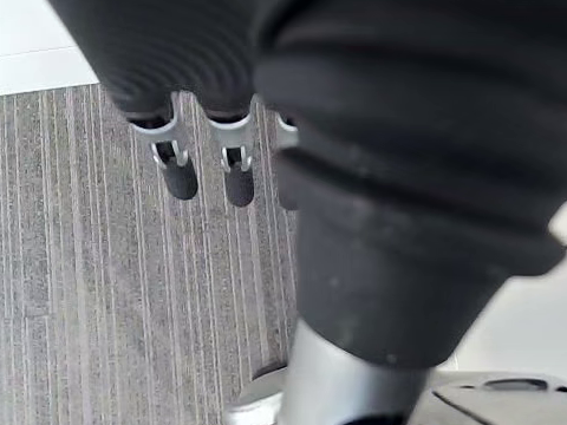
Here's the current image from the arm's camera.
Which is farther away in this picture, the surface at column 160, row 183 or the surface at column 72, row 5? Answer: The surface at column 160, row 183.
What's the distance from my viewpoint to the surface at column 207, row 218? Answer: 58 cm.
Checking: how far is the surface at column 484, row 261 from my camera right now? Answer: 5 cm.
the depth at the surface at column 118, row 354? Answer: 55 cm.
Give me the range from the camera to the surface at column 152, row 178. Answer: 59 cm.
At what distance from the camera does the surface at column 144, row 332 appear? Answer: 55 cm.
